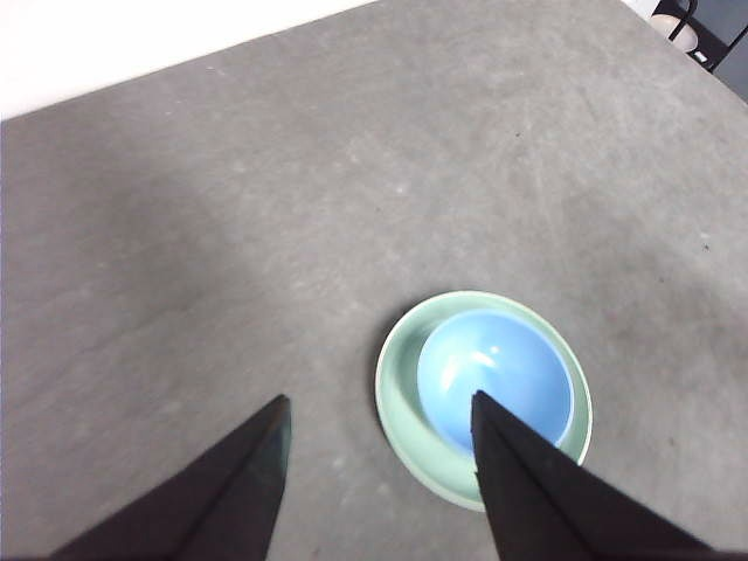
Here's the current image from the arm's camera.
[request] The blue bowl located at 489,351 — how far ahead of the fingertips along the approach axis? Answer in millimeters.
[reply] 347 millimeters.
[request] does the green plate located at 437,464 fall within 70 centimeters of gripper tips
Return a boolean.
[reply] true
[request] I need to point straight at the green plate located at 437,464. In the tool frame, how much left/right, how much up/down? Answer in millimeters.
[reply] You'd move 46 millimeters to the right and 238 millimeters down.
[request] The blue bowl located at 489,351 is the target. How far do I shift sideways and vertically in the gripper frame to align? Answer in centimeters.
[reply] The in-plane displacement from the gripper axis to the blue bowl located at 489,351 amounts to 10 centimeters to the right and 17 centimeters down.
